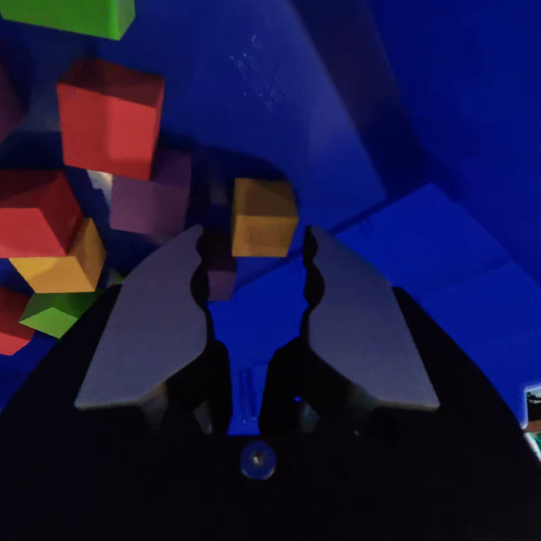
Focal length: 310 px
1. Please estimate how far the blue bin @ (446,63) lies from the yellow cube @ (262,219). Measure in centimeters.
7.2 cm
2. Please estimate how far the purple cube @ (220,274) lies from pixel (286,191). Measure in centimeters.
4.9 cm
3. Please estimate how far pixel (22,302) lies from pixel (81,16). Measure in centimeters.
16.4 cm
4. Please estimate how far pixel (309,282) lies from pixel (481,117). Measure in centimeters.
6.6 cm
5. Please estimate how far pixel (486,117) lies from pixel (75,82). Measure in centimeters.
10.7 cm
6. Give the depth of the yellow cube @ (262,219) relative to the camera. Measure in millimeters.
119 mm
